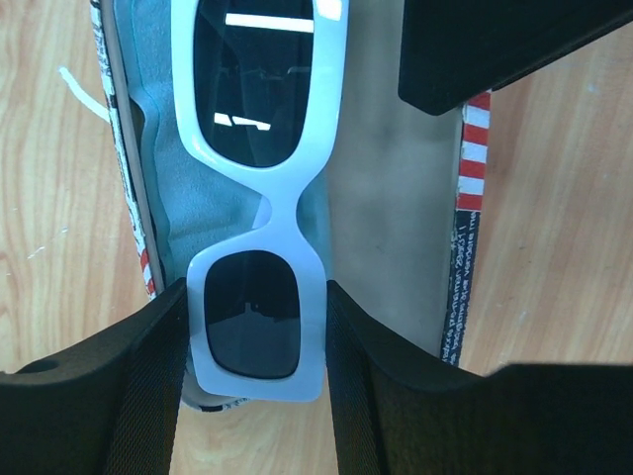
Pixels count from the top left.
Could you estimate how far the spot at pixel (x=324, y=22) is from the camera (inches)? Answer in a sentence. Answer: Along the camera's viewing axis, the spot at pixel (x=324, y=22) is 4.3 in out.
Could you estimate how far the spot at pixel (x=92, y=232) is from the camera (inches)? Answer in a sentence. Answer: Along the camera's viewing axis, the spot at pixel (x=92, y=232) is 6.5 in out.
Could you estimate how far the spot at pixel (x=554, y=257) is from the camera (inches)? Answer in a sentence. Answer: Along the camera's viewing axis, the spot at pixel (x=554, y=257) is 7.4 in out.
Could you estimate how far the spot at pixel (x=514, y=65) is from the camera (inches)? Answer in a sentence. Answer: Along the camera's viewing axis, the spot at pixel (x=514, y=65) is 3.2 in out.
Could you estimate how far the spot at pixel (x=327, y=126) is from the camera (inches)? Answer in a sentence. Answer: Along the camera's viewing axis, the spot at pixel (x=327, y=126) is 4.6 in out.
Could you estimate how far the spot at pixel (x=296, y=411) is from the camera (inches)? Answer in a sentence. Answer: Along the camera's viewing axis, the spot at pixel (x=296, y=411) is 7.7 in out.
